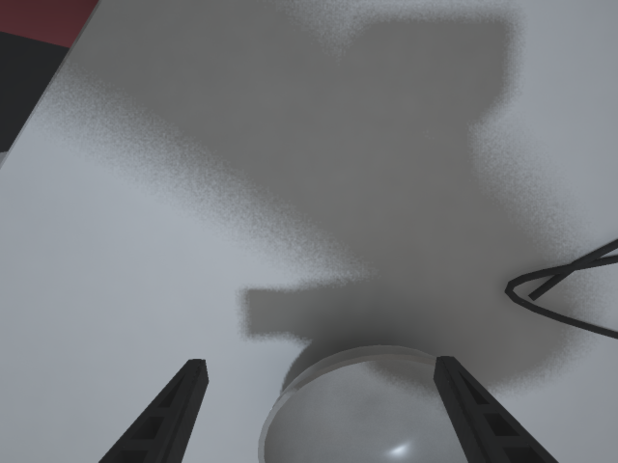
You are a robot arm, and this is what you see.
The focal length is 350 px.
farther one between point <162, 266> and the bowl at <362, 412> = the bowl at <362, 412>
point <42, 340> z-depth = 7.3 in
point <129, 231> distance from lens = 6.5 in
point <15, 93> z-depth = 23.8 in
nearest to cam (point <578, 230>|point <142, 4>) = point <142, 4>
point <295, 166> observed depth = 6.2 in
